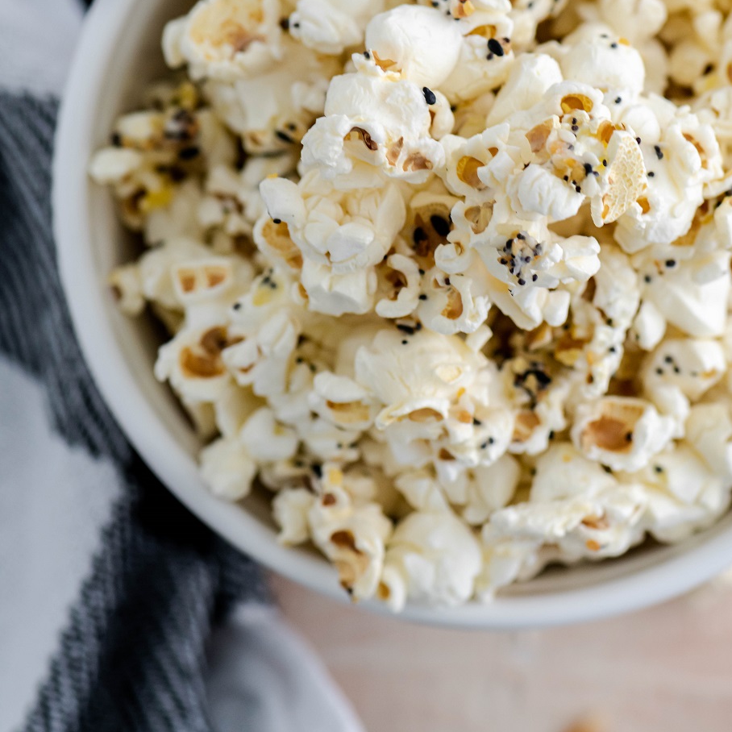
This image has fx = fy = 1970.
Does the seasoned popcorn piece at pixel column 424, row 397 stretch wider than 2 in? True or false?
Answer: false
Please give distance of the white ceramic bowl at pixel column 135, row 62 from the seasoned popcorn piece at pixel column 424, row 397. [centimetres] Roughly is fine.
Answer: approx. 10 cm
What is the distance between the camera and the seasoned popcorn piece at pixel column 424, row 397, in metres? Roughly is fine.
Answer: approx. 0.32 m
